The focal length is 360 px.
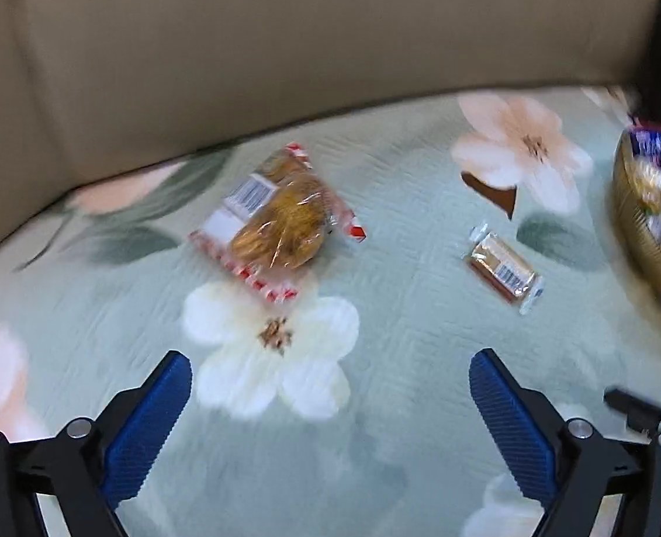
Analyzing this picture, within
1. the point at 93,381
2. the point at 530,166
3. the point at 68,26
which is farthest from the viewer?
the point at 530,166

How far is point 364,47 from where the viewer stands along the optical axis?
283mm

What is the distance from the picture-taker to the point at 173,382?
0.098 metres

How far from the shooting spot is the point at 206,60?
0.243m

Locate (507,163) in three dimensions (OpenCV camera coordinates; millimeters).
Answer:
(197, -115, 354)

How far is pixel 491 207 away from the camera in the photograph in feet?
1.073

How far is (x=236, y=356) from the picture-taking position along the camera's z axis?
0.852ft

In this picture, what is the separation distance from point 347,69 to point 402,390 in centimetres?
28.2

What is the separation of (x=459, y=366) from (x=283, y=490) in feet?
0.532

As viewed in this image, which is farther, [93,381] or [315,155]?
[315,155]

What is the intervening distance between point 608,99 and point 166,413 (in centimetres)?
73.5

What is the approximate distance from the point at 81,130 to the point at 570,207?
1.640ft

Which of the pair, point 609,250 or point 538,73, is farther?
point 538,73

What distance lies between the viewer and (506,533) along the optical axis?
0.207m

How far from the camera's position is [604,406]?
24.7 cm

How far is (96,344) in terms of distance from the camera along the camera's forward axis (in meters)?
0.251

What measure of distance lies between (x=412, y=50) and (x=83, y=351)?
1.341ft

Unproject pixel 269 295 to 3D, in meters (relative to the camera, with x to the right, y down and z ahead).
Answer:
(-0.042, 0.019, 0.250)

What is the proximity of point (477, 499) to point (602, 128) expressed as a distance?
0.531 metres

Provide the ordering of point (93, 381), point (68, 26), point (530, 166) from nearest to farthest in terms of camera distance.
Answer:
point (68, 26)
point (93, 381)
point (530, 166)

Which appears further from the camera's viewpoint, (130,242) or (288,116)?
(288,116)

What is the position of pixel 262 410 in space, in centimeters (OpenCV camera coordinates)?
(-4.9, 10.3, 24.4)

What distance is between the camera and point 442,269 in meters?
0.298
